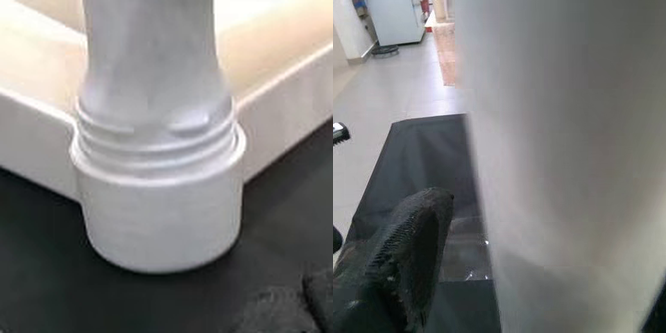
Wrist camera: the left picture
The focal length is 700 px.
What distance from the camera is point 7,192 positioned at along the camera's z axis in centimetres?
28.4

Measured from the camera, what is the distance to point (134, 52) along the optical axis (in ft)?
0.697

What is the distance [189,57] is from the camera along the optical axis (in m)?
0.216

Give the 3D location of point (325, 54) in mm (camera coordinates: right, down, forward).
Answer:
(69, -49, 304)

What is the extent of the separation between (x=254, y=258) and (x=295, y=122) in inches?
3.37

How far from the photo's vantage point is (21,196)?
28.2 cm

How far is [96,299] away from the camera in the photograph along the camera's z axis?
22.7 centimetres

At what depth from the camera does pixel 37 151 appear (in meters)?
0.275

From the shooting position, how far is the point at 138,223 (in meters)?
0.229

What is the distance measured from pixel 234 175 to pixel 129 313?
0.188 ft

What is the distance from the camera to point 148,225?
0.748 feet

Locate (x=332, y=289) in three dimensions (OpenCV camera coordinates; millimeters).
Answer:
(20, 15, 83)

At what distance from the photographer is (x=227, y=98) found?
0.231 metres

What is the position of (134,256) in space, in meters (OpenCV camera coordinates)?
(-0.011, 0.030, 0.234)
